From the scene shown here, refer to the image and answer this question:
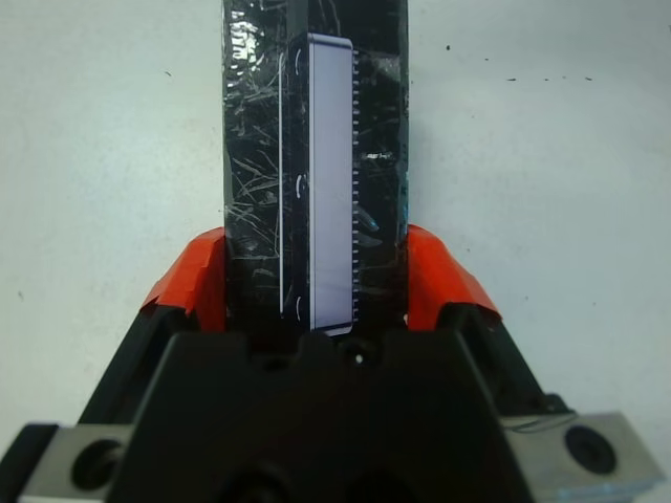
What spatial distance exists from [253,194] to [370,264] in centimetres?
4.5

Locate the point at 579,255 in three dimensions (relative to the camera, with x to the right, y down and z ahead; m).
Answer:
(0.116, -0.004, 0.138)

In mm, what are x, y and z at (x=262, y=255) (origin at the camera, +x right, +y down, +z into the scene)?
(-18, -3, 105)

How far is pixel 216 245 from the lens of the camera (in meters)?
0.10

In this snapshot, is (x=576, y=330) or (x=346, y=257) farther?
(x=576, y=330)

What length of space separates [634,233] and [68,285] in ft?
0.84

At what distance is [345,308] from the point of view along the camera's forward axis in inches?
4.05

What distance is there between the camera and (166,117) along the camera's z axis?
154 millimetres

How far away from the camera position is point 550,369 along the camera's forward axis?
0.13 meters

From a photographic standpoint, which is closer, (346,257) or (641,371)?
(346,257)

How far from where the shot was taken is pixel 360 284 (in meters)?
0.10

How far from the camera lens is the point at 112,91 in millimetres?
157

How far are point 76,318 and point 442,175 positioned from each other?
0.581ft

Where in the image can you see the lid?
[329,177]

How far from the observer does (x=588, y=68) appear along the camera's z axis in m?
0.15

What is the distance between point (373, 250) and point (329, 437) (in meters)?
0.07

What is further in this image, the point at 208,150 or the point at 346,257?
the point at 208,150

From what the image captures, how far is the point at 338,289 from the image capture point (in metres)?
0.10
